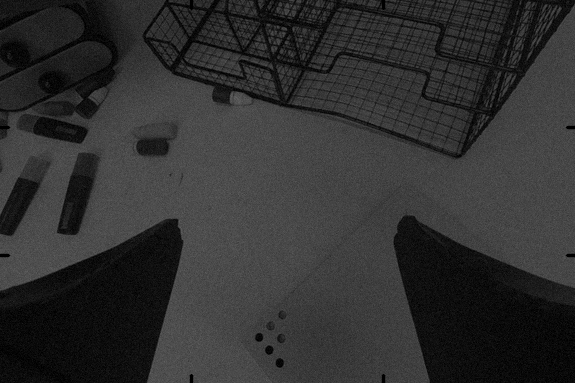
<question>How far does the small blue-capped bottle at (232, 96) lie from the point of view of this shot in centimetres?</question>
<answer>roughly 46.9cm</answer>
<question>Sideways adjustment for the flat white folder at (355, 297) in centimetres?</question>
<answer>right 6.5cm</answer>
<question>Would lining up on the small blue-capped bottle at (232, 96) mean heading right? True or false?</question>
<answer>false</answer>
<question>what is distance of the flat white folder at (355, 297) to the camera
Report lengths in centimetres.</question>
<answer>roughly 36.2cm</answer>
